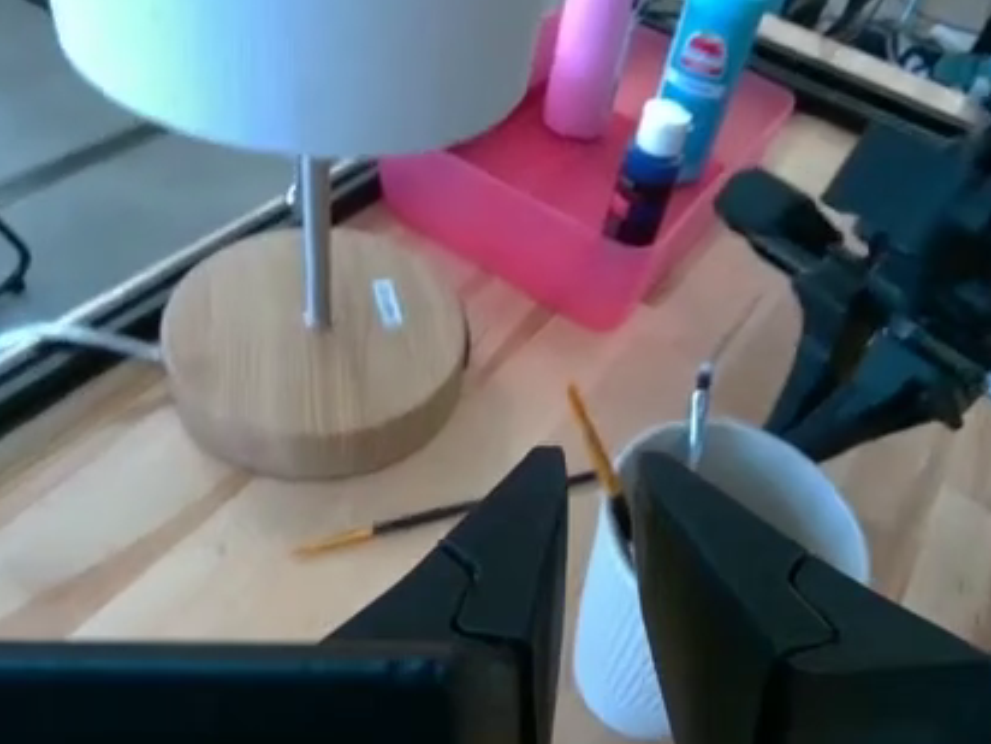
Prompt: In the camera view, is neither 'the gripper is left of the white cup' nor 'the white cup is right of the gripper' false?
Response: yes

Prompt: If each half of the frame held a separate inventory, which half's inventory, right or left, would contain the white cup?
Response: right

